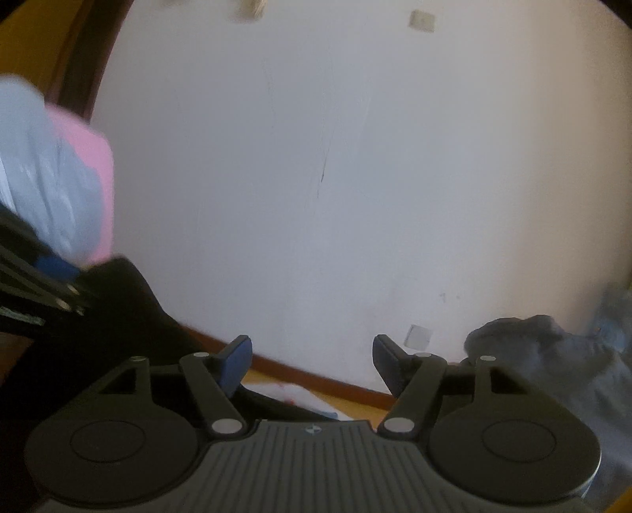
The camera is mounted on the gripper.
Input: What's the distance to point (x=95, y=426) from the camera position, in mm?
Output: 47 mm
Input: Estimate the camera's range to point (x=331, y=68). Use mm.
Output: 704 mm
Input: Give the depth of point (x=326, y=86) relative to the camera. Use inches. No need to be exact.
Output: 28 in
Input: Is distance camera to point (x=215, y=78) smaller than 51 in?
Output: Yes
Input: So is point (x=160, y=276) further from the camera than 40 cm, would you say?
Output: Yes
